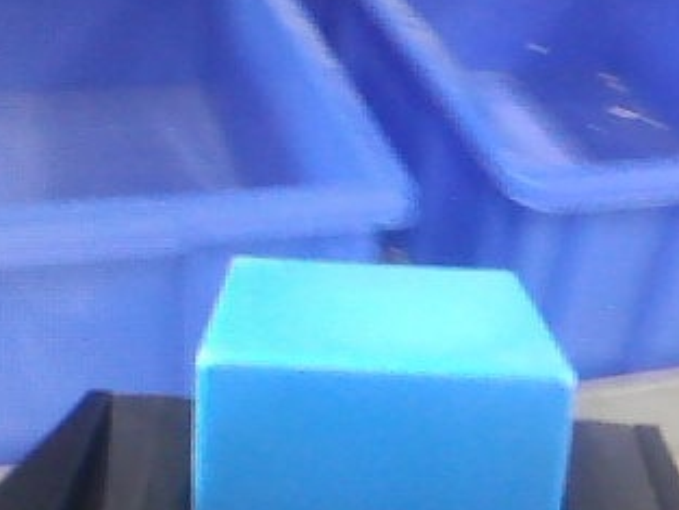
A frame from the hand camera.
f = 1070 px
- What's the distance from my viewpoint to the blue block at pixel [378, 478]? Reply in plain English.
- Its depth is about 0.098 meters.
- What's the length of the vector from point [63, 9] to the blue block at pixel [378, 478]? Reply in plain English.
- Straight line: 0.833 meters.
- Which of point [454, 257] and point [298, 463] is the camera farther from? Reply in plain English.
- Point [454, 257], I'd say.
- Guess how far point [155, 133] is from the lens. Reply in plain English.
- It's 0.879 meters away.
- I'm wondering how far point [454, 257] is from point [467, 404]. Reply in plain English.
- Straight line: 0.551 meters.
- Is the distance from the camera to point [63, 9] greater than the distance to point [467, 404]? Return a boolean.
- True
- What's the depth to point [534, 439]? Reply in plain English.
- Around 0.097 meters.
